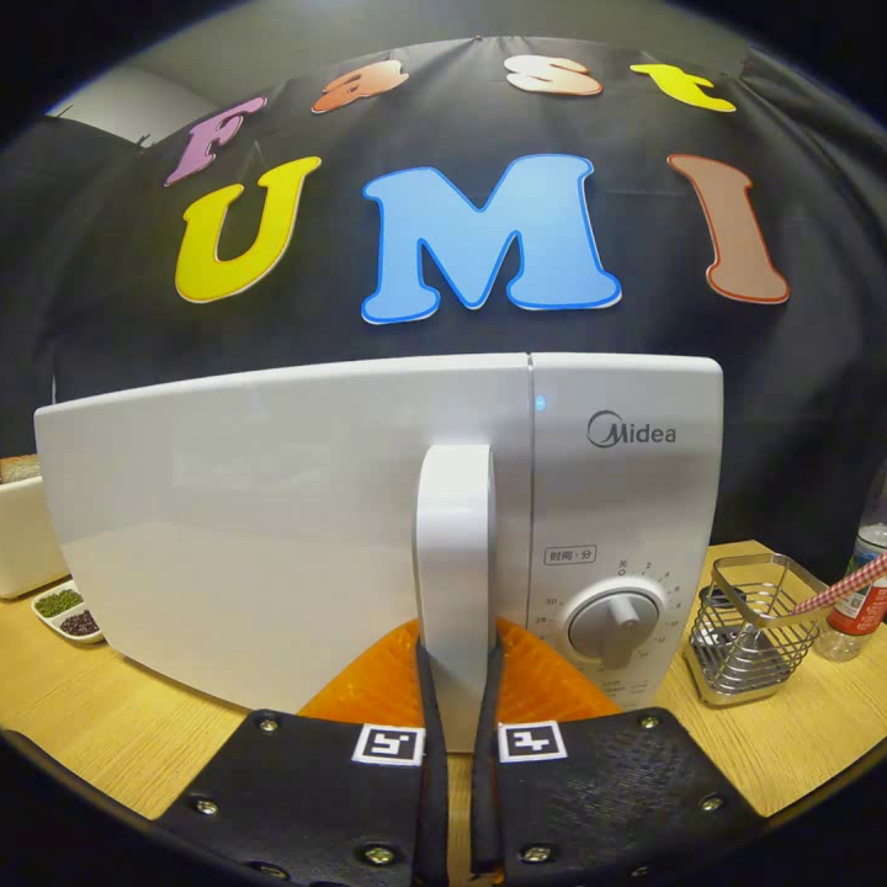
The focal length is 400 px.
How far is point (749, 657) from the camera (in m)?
0.197
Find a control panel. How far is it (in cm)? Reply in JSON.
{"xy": [627, 542], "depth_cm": 12.8}
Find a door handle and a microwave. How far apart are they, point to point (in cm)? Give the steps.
Door handle: at (455, 554), depth: about 10.4 cm
Microwave: at (387, 518), depth: about 13.0 cm
Gap across the image: about 2.4 cm
Depth gap = 13.0 - 10.4 = 2.6 cm
Distance = sqrt(gap across the image^2 + depth gap^2) = sqrt(2.4^2 + 2.6^2) = 3.5 cm
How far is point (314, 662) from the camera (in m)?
0.148
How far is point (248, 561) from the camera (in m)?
0.139
